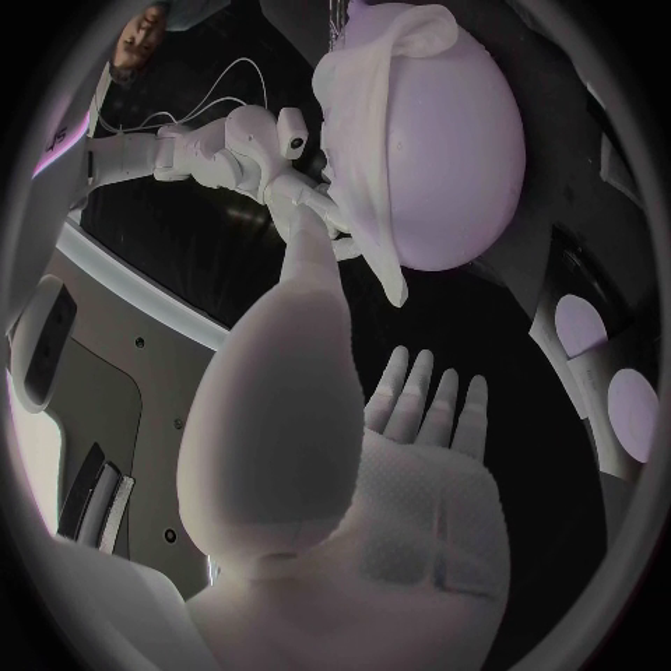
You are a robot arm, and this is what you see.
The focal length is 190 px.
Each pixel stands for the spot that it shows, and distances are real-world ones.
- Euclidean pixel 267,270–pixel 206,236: 0.5 meters
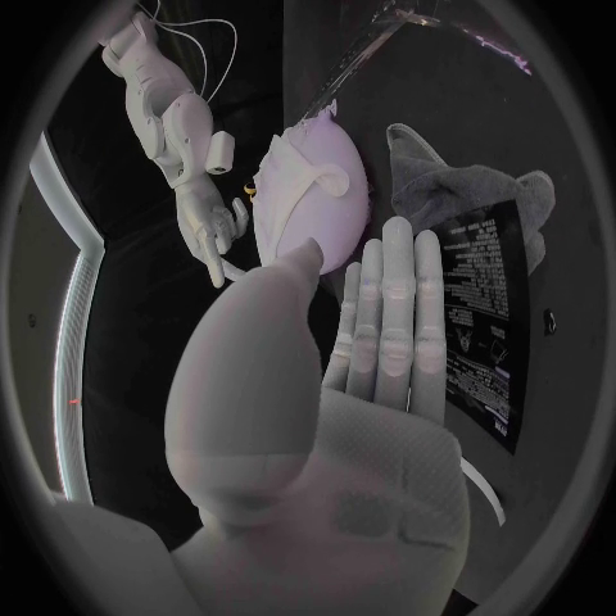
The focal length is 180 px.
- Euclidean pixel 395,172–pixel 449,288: 0.1 meters
